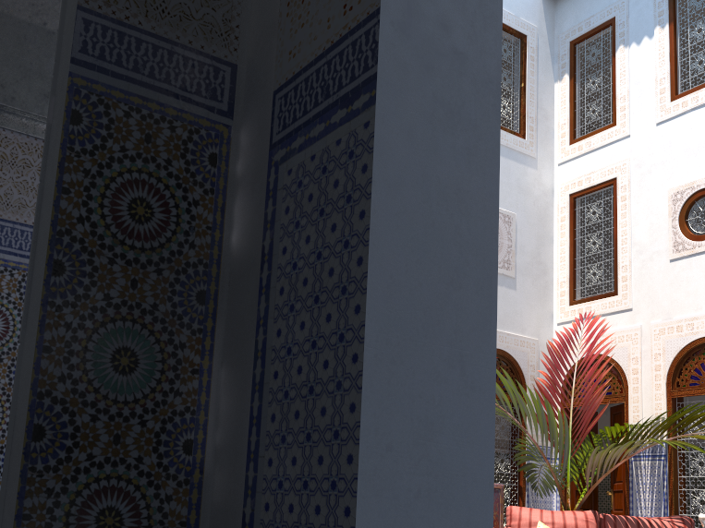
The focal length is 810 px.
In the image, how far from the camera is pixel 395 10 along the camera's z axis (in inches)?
29.7

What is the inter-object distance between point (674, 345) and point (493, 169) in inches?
218

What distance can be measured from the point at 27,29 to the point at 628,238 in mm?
5117

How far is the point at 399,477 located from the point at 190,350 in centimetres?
64

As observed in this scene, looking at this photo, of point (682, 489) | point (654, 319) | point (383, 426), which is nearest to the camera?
point (383, 426)

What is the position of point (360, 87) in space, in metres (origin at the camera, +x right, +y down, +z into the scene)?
(0.01, -0.22, 1.04)

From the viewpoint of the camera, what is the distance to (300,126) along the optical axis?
1.15 meters

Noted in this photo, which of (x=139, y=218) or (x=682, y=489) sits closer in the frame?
(x=139, y=218)

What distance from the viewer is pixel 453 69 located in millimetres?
784

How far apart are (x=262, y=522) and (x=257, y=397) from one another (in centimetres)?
17

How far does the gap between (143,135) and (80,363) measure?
1.20 ft

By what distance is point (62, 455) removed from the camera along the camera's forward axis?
107 centimetres

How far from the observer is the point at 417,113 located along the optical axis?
74 centimetres

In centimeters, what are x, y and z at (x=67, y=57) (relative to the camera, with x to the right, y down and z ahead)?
(-39, -28, 114)

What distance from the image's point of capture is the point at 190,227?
1.27 metres

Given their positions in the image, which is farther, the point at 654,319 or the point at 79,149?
the point at 654,319

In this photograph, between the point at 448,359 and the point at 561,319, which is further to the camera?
the point at 561,319

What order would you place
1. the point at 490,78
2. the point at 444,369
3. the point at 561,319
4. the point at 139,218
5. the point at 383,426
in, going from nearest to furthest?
1. the point at 383,426
2. the point at 444,369
3. the point at 490,78
4. the point at 139,218
5. the point at 561,319

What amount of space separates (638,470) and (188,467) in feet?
17.5

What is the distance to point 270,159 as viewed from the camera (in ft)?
3.98

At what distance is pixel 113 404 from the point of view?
1.13 m

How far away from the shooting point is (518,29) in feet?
24.0

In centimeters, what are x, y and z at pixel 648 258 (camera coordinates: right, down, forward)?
(222, -4, 621)
